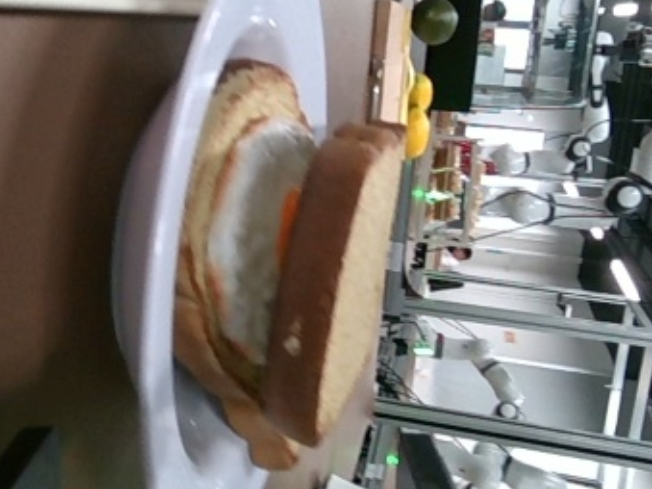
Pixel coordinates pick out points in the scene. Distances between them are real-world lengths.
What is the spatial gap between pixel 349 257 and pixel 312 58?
0.116 metres

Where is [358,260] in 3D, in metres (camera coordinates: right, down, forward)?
(0.011, 0.005, 0.257)

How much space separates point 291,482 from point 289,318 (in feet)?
1.320

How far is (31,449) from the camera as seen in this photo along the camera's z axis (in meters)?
0.142

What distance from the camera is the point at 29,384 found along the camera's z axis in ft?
0.597

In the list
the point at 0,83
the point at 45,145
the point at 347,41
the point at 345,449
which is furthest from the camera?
the point at 345,449

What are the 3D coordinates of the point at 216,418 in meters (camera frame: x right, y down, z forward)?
(-0.042, 0.066, 0.284)

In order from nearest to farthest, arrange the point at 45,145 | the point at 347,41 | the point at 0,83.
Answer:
the point at 0,83 < the point at 45,145 < the point at 347,41

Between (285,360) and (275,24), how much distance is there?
0.396 ft

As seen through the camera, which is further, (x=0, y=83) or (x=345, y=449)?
(x=345, y=449)

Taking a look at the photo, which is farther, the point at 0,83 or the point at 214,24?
the point at 214,24

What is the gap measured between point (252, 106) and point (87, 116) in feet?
0.243

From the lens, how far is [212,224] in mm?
232

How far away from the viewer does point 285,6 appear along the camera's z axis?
0.268m

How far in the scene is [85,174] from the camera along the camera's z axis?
19.7 cm

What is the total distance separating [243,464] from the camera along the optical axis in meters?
0.294

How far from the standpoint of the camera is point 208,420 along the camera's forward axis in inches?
10.91

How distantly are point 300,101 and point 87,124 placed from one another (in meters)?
0.138

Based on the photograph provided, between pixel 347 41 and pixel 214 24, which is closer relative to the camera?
pixel 214 24

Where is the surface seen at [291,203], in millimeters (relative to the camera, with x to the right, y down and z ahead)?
(-13, -15, 273)

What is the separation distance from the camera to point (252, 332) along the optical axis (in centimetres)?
26.1

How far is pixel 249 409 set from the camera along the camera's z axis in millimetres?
283

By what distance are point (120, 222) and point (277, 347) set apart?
2.59 inches
